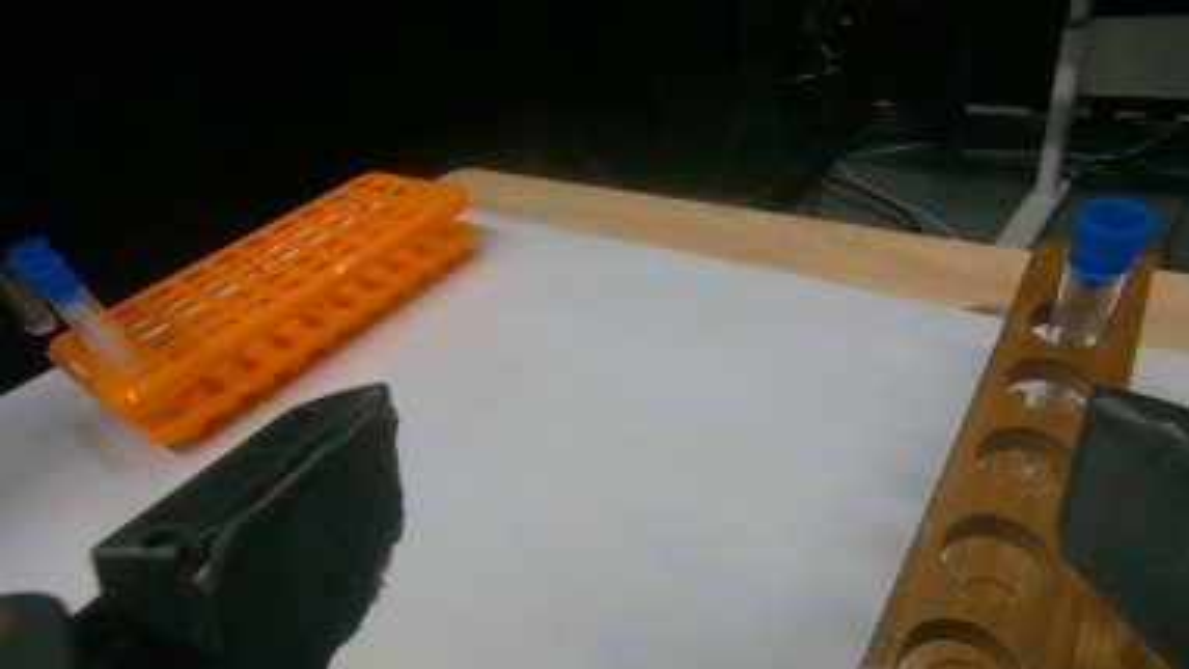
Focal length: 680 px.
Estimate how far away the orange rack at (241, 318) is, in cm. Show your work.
True size ≈ 23.3 cm
Opposite edges: (103, 402), (464, 206)
Size in the image = √((464 − 103)² + (402 − 206)²) = 411 px
Depth = focal length × true size ÷ size in the image = 680 × 23.3 ÷ 411 = 38.5 cm
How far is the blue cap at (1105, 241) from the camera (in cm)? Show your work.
True size ≈ 2.2 cm
Opposite edges: (1086, 280), (1127, 199)
Size in the image = √((1127 − 1086)² + (280 − 199)²) = 91 px
Depth = focal length × true size ÷ size in the image = 680 × 2.2 ÷ 91 = 16.4 cm
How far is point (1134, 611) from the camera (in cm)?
7.5
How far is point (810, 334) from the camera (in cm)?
35.4
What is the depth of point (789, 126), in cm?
170.1
